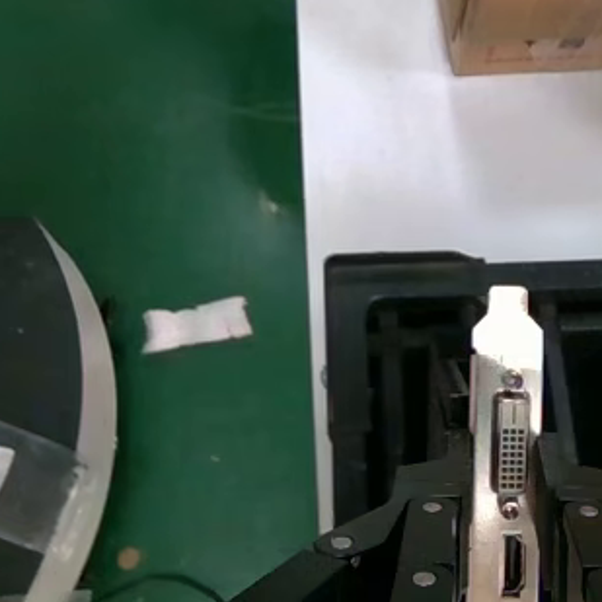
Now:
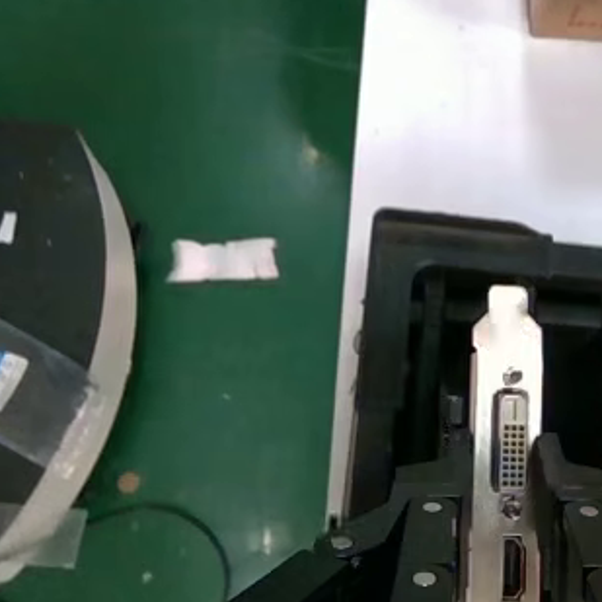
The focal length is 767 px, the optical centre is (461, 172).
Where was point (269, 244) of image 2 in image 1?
[239, 302]
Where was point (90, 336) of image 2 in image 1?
[73, 417]
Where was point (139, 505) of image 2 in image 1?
[141, 579]
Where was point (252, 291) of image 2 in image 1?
[228, 350]
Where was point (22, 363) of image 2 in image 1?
[8, 453]
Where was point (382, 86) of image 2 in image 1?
[323, 141]
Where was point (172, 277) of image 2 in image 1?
[147, 348]
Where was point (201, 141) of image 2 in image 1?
[159, 211]
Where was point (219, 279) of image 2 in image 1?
[194, 344]
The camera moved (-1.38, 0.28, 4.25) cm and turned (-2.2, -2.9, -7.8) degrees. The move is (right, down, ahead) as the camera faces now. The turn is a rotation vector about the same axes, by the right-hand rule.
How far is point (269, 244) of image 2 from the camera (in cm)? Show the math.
In image 1: (239, 302)
Lens distortion: small
Without the rotation = (239, 302) rotated by (2.2, 2.9, 7.8) degrees = (268, 242)
Parallax in y = 242 - 244 = -2 px, too small to triangulate
Depth ≈ 114.2 cm
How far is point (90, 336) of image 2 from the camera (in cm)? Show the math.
In image 1: (73, 417)
Lens distortion: small
Without the rotation = (73, 417) rotated by (2.2, 2.9, 7.8) degrees = (98, 329)
Parallax in x = 98 - 90 = 8 px, too small to triangulate
Depth ≈ 83.2 cm
